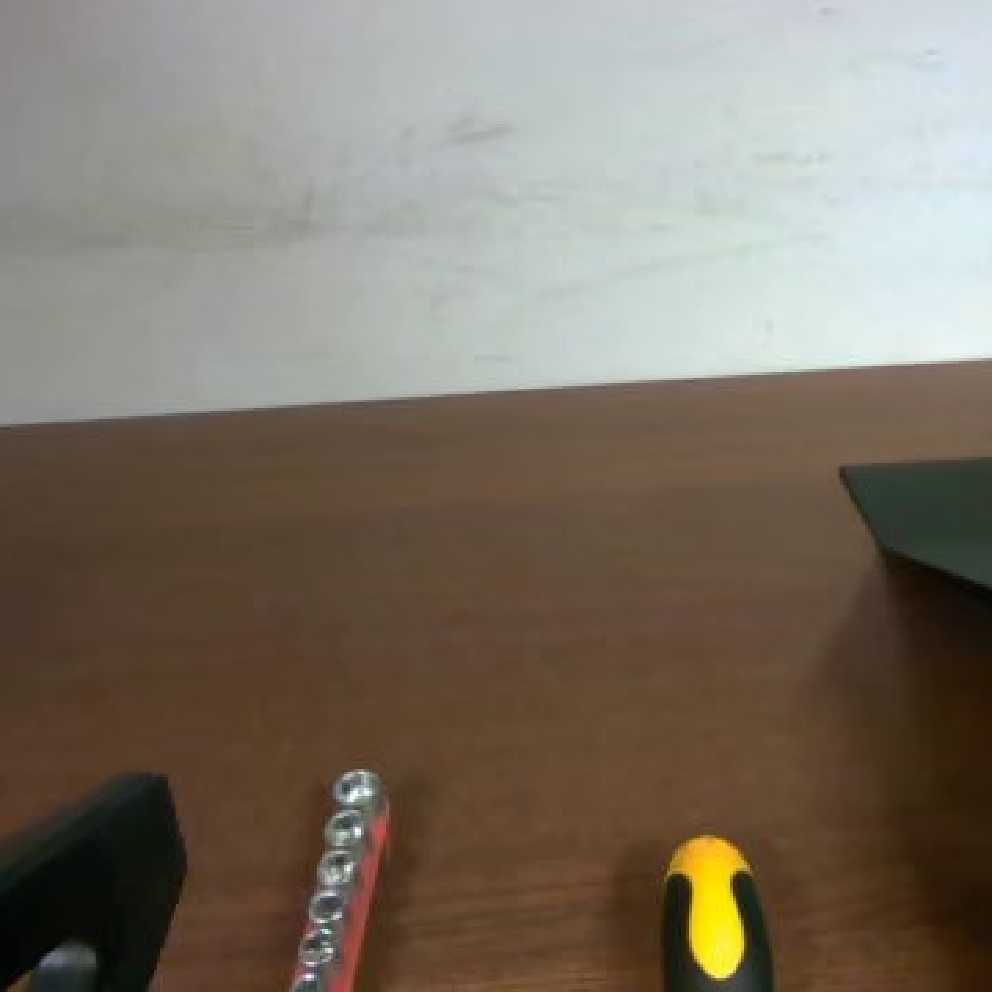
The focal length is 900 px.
Q: How much farther forward along the tool axis is the handle seen at (712,918) than the fingertips, in cm?
A: 9.1
Q: The handle seen at (712,918) is on the left or the right of the end effector?
A: right
Q: In the image, to point at the handle seen at (712,918), up or down for the end effector?
A: down
